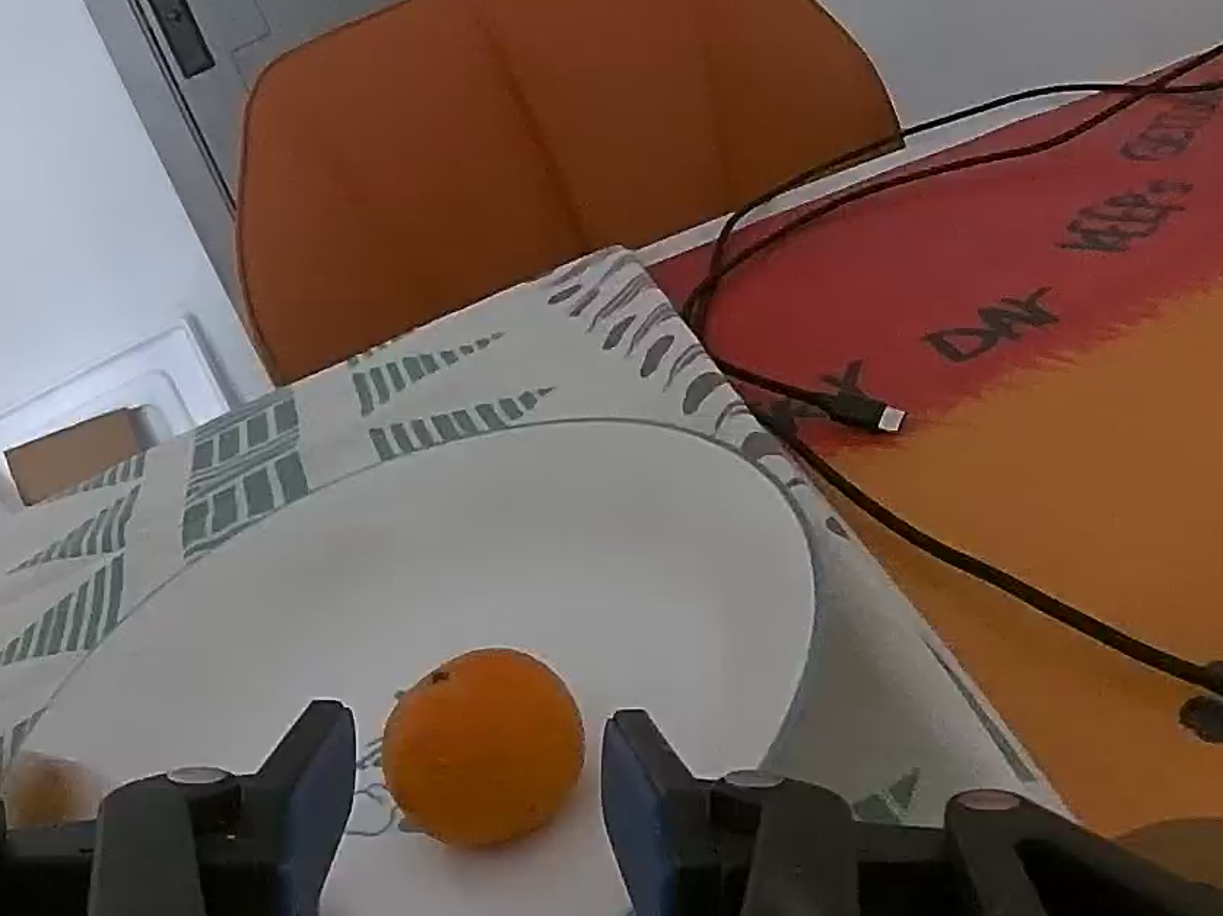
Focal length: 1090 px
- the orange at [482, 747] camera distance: 21 centimeters.
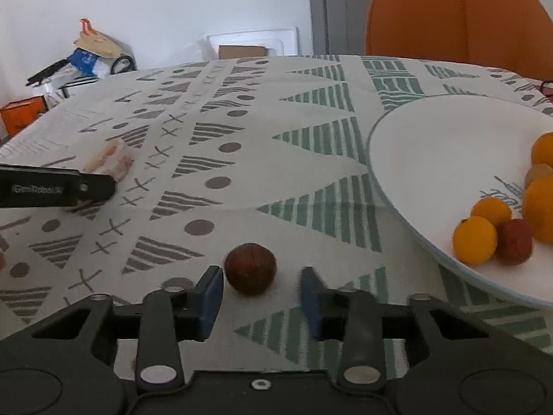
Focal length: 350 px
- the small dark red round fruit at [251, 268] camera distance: 16 centimeters.
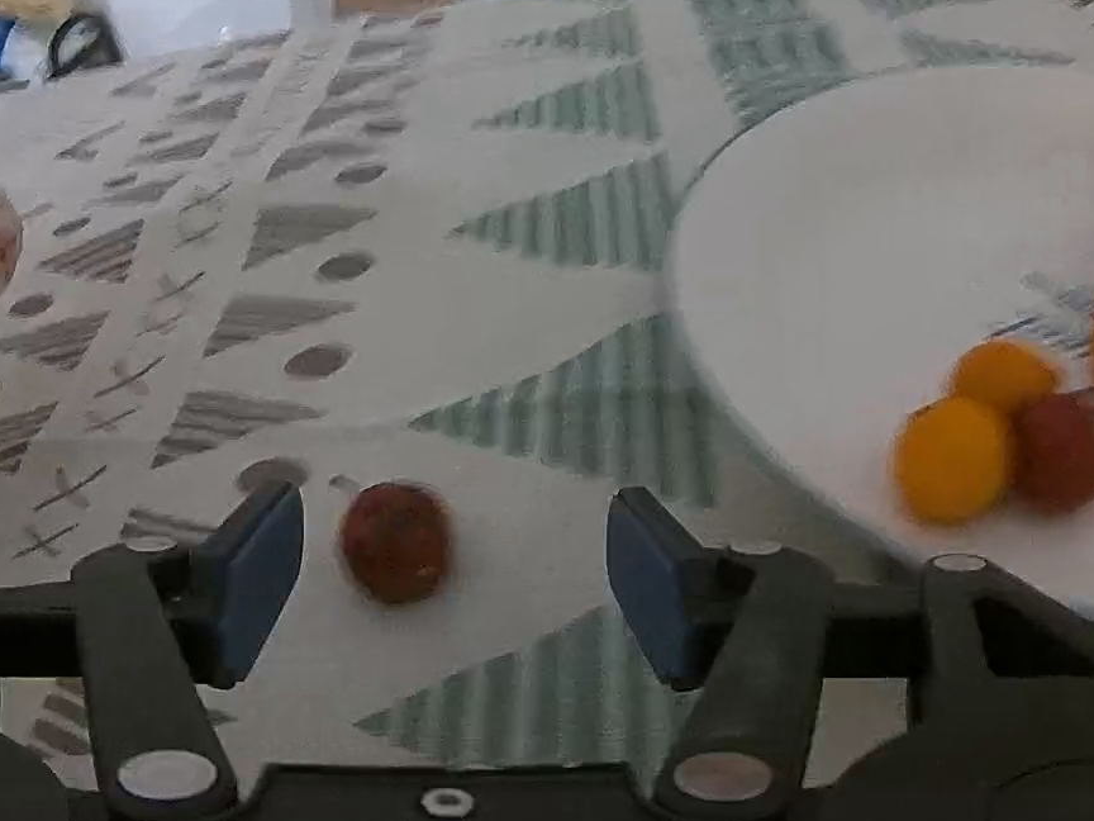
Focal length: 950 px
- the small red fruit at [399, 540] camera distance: 19 centimeters.
